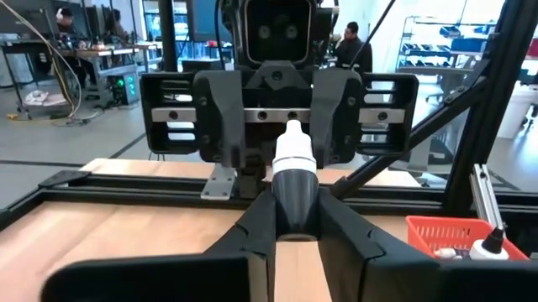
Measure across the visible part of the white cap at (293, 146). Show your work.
True size ≈ 1.3 cm
Edge pixels: (276, 147), (311, 146)
Size in pixels = √((311 − 276)² + (147 − 146)²) = 35 px
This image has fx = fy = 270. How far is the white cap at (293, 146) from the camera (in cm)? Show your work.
Distance = focal length × true size / size in pixels = 270 × 1.3 / 35 = 10.0 cm
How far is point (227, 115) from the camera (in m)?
0.144
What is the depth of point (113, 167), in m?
0.601
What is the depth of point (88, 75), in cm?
384.3
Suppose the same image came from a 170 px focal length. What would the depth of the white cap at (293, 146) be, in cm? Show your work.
Distance = focal length × true size / size in pixels = 170 × 1.3 / 35 = 6.3 cm
